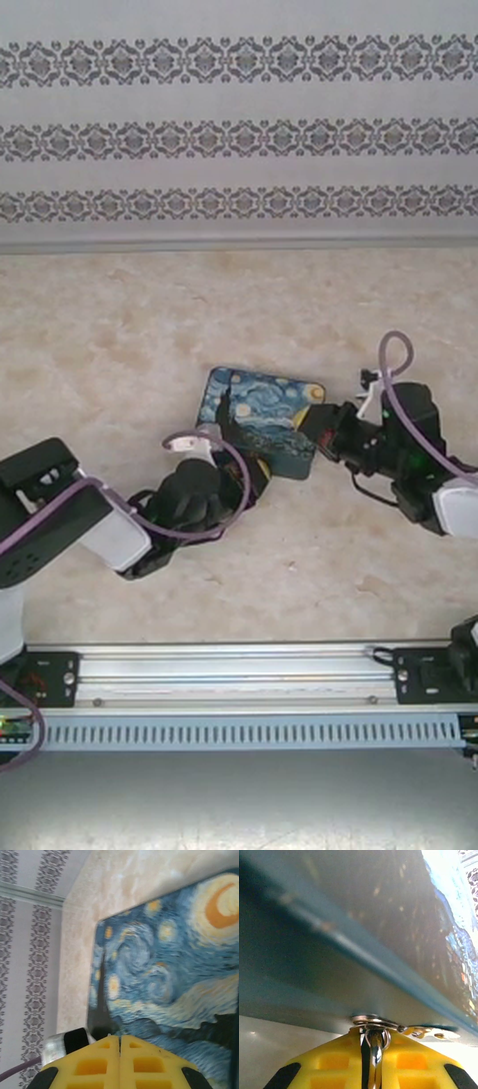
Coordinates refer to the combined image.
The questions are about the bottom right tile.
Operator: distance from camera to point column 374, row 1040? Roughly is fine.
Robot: 3 inches
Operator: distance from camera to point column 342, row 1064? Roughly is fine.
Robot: 3 inches
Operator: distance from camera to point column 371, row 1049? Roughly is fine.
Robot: 3 inches
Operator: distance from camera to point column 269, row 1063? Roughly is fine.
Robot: 3 inches
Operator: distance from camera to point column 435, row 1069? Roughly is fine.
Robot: 2 inches
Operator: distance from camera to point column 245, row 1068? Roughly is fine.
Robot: 3 inches
